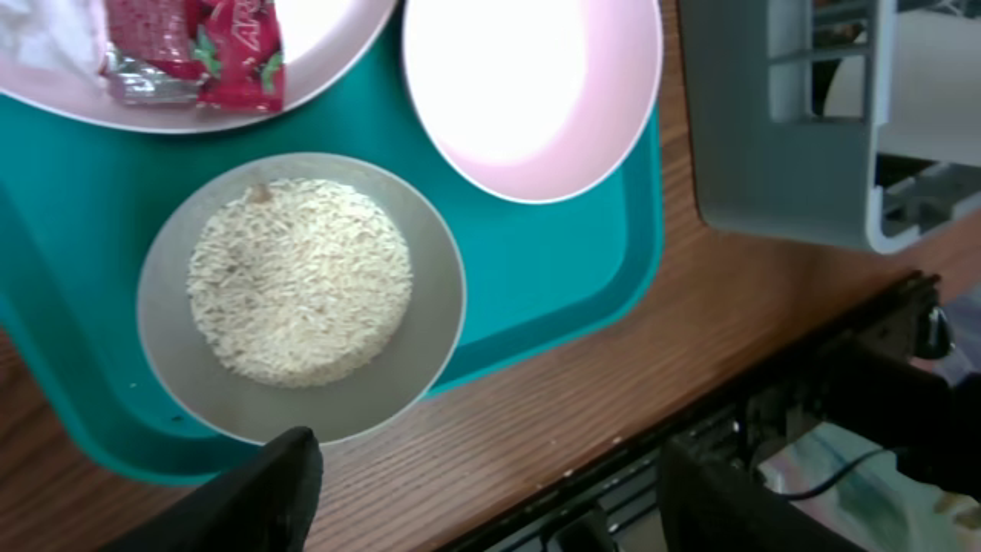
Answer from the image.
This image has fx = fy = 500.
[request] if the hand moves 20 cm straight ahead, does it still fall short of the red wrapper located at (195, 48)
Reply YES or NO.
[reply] NO
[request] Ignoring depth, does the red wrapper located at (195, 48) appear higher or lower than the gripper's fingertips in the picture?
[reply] higher
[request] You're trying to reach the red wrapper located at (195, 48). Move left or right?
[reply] left
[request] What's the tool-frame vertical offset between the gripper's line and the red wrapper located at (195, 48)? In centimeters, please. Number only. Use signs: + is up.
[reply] +6.9
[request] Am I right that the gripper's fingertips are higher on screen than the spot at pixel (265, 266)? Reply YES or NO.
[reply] NO
